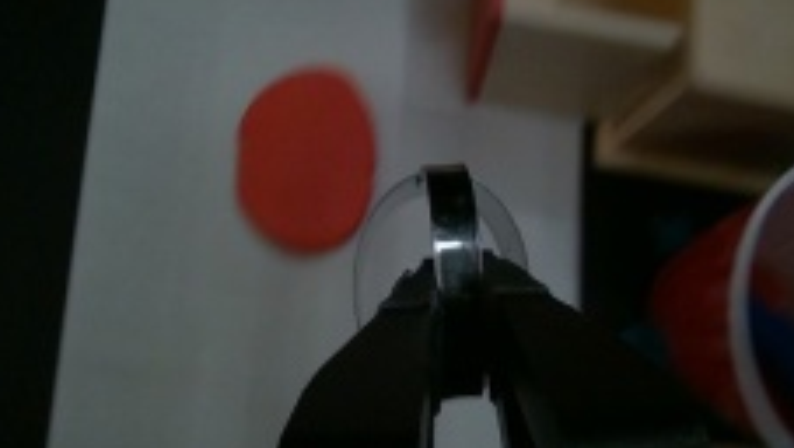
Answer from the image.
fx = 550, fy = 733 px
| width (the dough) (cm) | 7 |
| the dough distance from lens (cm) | 29 |
